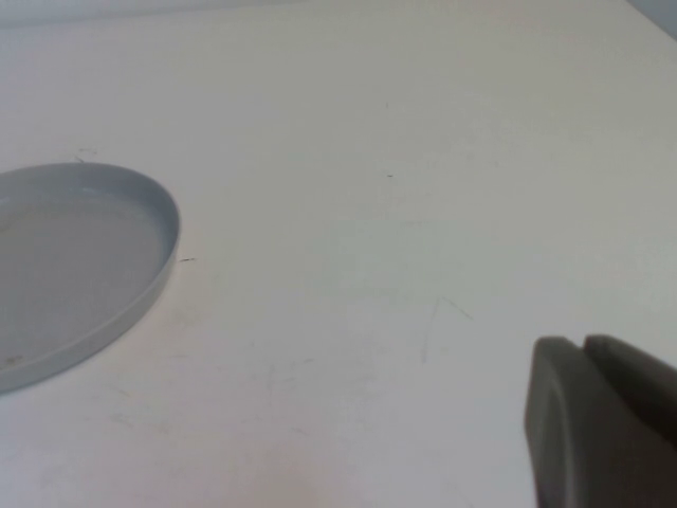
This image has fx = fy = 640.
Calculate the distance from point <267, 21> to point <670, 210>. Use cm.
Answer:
48.9 centimetres
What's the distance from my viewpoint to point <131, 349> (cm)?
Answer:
32.0 centimetres
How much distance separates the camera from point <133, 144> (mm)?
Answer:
496 millimetres
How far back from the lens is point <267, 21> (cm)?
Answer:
71.6 centimetres
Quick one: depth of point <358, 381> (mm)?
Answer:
297 millimetres
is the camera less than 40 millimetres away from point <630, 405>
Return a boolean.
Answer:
false
